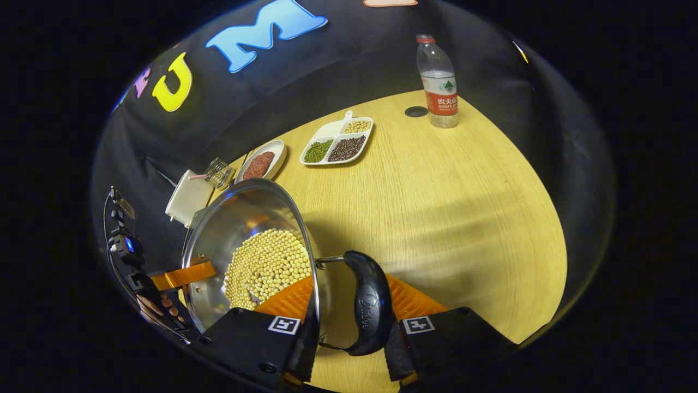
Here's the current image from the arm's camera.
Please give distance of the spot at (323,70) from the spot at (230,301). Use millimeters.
~649 mm
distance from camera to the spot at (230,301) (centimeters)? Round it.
Maybe 18 cm.
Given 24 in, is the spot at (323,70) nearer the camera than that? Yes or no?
Yes.
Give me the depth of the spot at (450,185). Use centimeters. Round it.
Roughly 22 cm.
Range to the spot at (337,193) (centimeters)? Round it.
About 30 cm.
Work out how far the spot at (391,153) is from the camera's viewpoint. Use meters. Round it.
Approximately 0.30 m.
